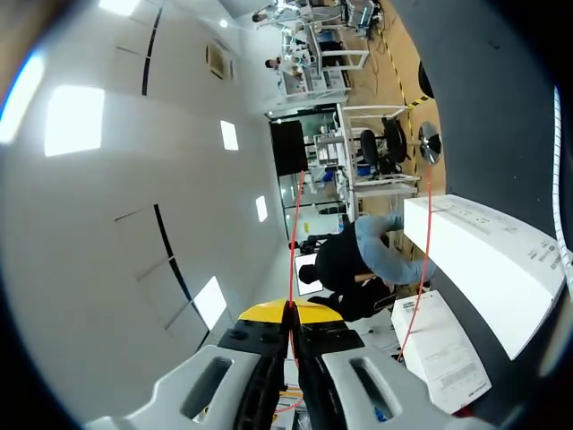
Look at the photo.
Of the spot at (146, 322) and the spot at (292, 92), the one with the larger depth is the spot at (292, 92).
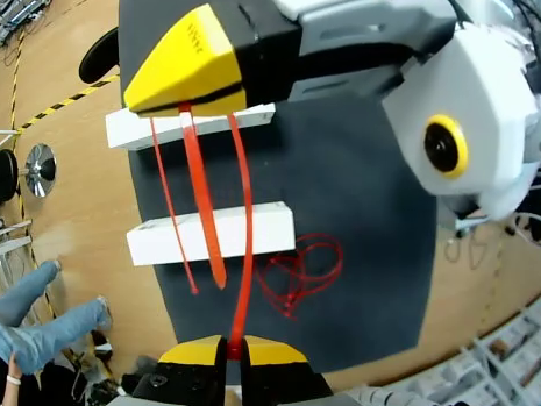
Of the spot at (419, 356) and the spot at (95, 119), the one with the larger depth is the spot at (419, 356).
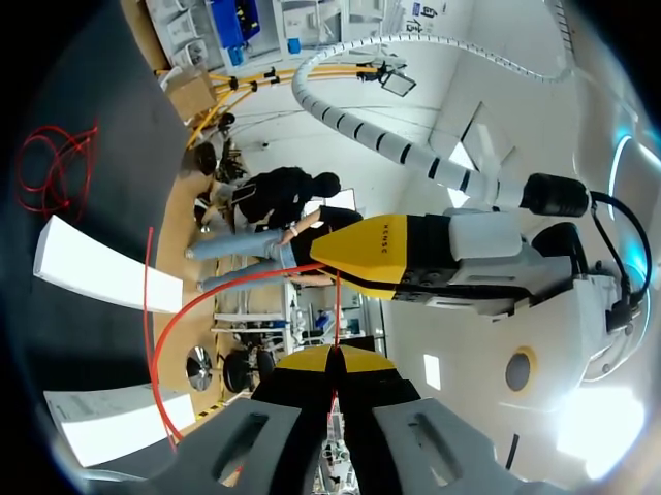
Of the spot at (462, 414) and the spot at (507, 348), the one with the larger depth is the spot at (462, 414).
